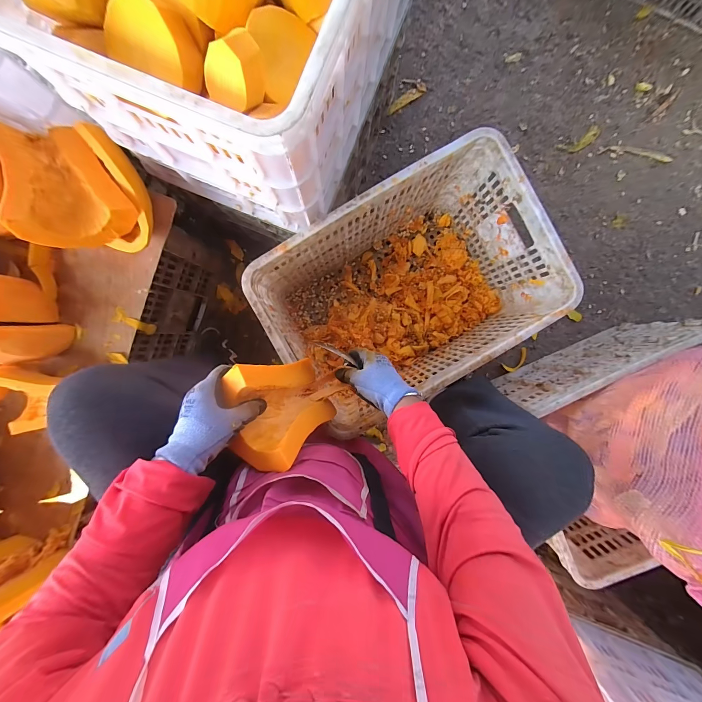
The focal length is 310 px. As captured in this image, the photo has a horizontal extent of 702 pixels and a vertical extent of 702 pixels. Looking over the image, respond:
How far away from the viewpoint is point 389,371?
472mm

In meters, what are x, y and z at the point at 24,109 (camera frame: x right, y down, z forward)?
(-0.446, -0.330, 0.423)

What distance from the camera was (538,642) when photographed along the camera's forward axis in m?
0.224

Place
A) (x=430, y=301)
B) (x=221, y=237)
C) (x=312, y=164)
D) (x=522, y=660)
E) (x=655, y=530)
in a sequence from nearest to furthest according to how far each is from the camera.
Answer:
(x=522, y=660) < (x=312, y=164) < (x=655, y=530) < (x=430, y=301) < (x=221, y=237)

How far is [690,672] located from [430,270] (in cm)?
96.8

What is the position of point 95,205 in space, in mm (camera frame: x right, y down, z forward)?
(-379, -216, 458)

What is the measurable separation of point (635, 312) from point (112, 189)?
3.864 feet

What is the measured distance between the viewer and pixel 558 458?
392 mm

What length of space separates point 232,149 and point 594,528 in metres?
0.972

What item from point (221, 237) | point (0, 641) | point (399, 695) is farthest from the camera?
point (221, 237)

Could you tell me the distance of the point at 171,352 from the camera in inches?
28.46

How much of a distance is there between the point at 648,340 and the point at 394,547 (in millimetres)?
714

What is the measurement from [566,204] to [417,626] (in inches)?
38.36

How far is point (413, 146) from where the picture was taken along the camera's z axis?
0.815 metres

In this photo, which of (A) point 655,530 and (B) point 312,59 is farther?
(A) point 655,530

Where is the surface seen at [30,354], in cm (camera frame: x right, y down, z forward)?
(-51.7, 0.5, 49.9)

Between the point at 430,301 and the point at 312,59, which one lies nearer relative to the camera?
the point at 312,59

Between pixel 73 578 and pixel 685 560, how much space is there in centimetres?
71.1

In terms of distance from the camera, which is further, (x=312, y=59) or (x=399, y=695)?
(x=312, y=59)

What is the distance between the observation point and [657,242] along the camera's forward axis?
81.4cm

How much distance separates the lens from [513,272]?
0.683 meters

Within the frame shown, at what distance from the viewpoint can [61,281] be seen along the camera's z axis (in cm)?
54.6

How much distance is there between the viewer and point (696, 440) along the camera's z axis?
1.405 ft
